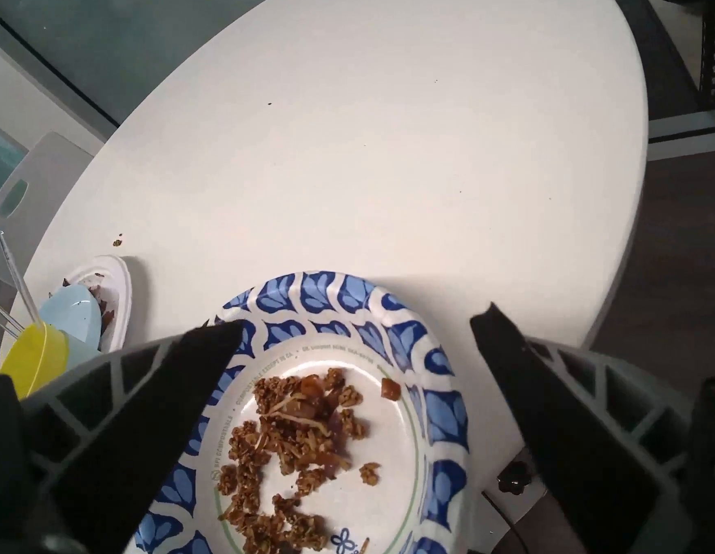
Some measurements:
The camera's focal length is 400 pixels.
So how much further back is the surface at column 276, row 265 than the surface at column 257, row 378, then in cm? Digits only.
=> 5.8
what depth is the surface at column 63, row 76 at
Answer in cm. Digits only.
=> 106.4
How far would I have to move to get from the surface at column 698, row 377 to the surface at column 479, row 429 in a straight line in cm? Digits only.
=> 77.9
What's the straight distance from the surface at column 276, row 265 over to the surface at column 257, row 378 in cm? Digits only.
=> 9.0
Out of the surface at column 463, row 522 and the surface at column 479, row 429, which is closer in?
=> surface at column 463, row 522
